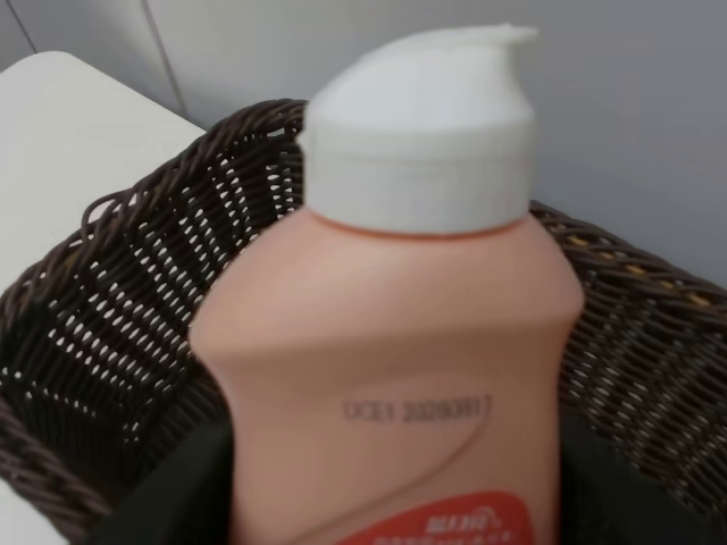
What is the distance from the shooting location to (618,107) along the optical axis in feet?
1.09

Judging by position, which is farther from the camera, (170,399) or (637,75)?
(170,399)

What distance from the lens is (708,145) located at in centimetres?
31.6

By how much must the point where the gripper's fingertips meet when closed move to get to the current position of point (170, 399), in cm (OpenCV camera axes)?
(-11.1, 4.0, 26.6)

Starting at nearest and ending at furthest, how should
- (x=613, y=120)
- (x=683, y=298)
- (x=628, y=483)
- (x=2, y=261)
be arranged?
(x=628, y=483), (x=683, y=298), (x=613, y=120), (x=2, y=261)

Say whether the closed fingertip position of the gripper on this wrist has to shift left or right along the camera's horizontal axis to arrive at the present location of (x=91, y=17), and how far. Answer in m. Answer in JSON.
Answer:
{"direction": "left", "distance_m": 0.229}

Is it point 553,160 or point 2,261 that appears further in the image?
point 2,261

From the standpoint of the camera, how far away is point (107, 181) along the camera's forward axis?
0.49 meters

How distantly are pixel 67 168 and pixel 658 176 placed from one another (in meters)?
0.39

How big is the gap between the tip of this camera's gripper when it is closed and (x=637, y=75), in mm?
256

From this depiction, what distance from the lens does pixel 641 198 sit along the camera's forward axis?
1.181ft

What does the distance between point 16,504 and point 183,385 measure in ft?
0.32

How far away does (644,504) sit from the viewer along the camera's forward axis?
9.6 cm

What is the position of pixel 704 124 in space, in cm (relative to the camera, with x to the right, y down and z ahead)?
(15.0, -6.6, 31.0)

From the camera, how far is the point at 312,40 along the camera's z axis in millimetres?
432

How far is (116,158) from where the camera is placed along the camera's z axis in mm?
506

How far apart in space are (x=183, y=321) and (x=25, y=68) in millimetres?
319

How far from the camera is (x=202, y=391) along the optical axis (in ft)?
1.28

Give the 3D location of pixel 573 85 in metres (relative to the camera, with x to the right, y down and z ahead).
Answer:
(0.101, -0.092, 0.339)

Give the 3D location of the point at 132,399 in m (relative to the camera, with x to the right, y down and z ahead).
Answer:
(-0.125, 0.067, 0.372)

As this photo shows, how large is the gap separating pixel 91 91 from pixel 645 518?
0.55 meters

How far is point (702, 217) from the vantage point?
345mm

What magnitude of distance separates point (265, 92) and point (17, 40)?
36.0 cm

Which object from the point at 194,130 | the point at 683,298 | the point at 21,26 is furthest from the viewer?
the point at 21,26

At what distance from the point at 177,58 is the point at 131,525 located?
1.655 ft

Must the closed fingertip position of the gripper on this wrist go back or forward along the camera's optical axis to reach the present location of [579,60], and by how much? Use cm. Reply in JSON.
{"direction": "forward", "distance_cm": 20.7}

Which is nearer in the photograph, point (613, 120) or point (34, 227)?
point (613, 120)
